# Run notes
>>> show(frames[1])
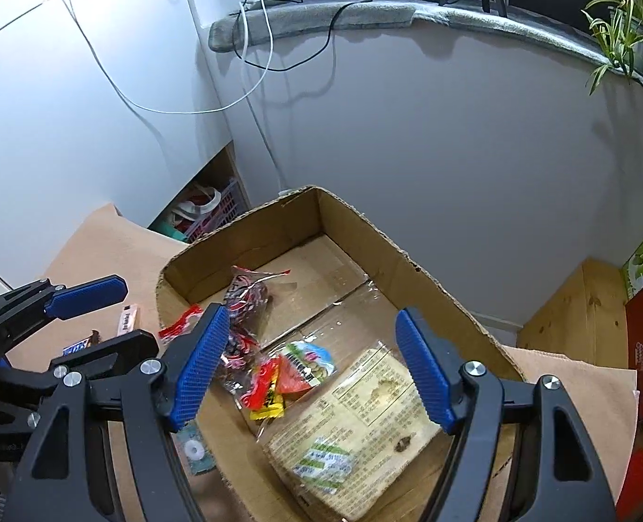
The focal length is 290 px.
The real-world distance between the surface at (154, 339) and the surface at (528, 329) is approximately 99 centimetres.
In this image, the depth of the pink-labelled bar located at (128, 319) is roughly 25 centimetres.
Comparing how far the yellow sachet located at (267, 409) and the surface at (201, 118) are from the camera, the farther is the surface at (201, 118).
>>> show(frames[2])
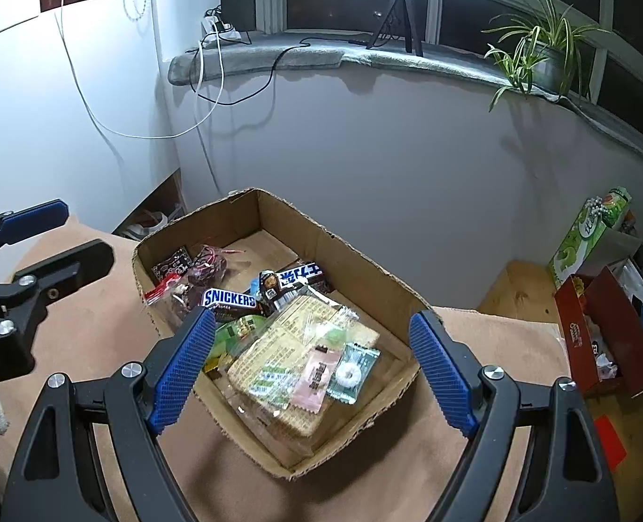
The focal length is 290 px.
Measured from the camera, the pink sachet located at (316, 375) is 20 centimetres away.
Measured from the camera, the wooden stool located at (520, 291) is 62 centimetres away.
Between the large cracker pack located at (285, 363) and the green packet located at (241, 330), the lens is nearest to the large cracker pack.
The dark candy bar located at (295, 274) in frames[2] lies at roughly 27 centimetres from the camera.
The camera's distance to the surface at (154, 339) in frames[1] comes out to 11 centimetres.
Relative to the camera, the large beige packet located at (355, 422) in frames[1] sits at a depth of 15 centimetres.
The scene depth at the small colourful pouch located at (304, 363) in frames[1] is 20 centimetres.
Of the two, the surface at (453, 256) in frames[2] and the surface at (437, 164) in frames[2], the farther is the surface at (453, 256) in frames[2].
